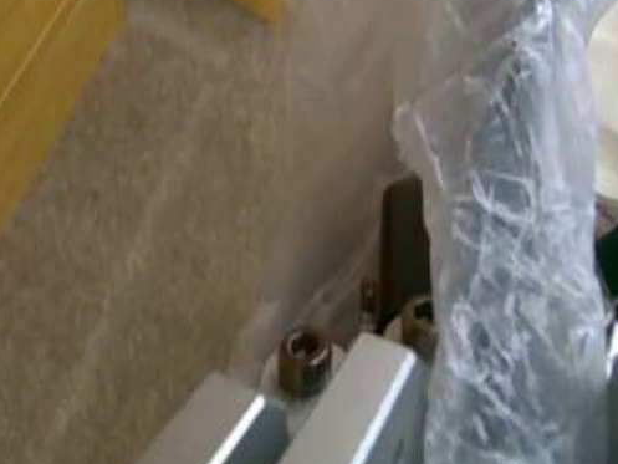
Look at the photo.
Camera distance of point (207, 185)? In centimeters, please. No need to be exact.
55 cm

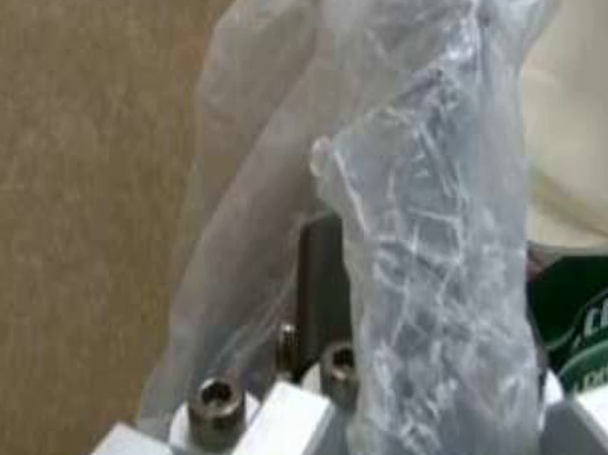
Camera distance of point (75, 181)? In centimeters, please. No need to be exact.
57 cm

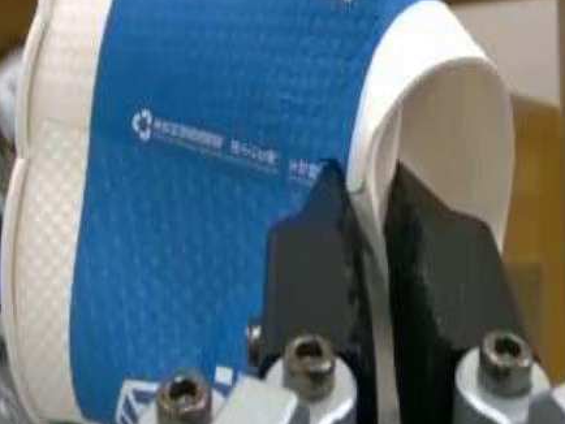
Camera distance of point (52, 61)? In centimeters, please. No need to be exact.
15 cm

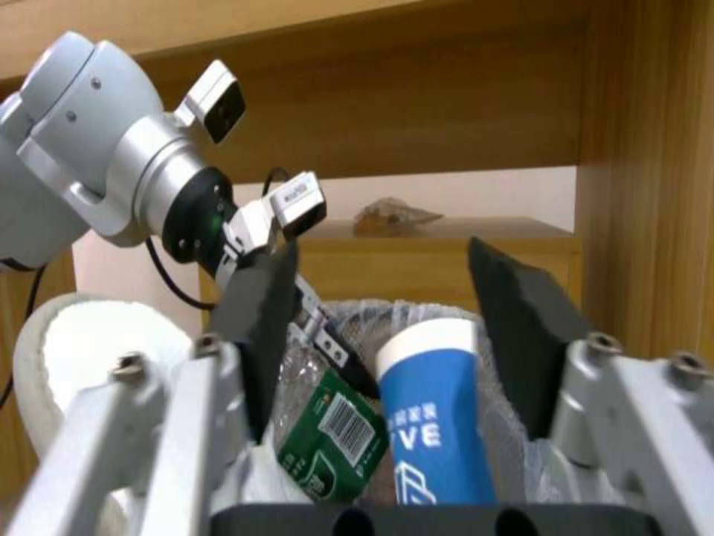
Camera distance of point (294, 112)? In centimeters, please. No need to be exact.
77 cm

